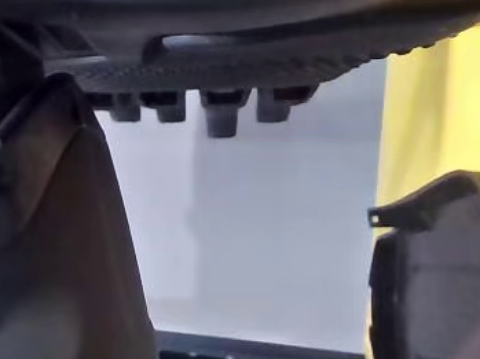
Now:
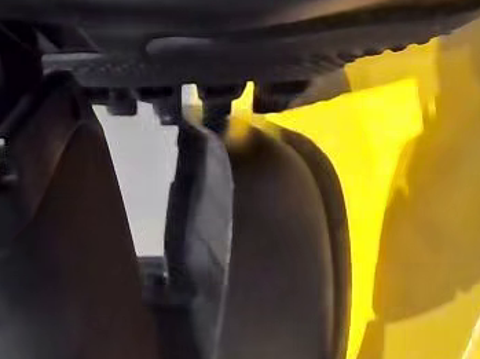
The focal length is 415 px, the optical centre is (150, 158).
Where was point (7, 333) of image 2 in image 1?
moved
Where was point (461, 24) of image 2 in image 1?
on the gripper
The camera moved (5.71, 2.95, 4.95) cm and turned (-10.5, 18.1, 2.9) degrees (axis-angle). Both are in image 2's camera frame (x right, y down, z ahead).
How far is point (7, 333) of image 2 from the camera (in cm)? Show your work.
Same point in image 1: it moved, so can't triangulate
Depth: about 6.5 cm
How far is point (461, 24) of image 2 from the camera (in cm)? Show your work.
Same point in image 1: it moves with the camera, so can't triangulate
Depth: about 6.6 cm
